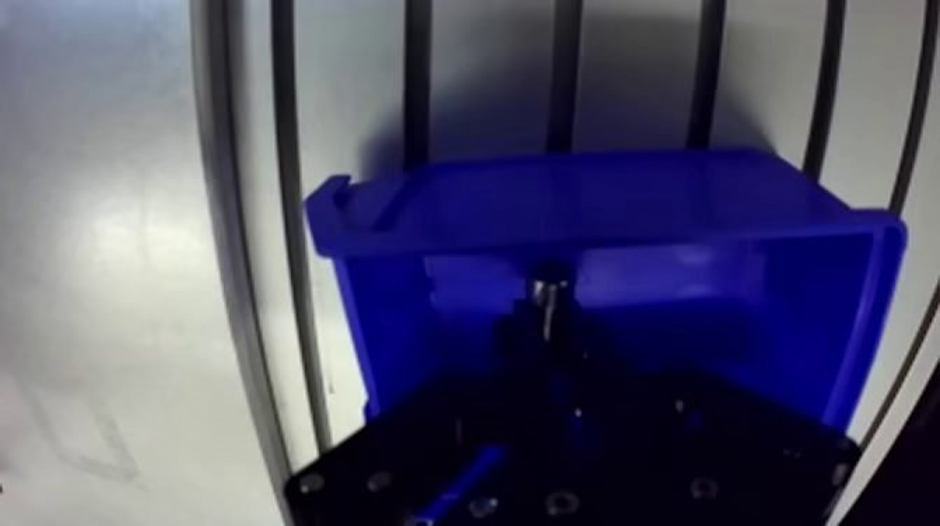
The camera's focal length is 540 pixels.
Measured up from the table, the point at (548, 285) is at 23 mm.
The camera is 171 mm above the table.
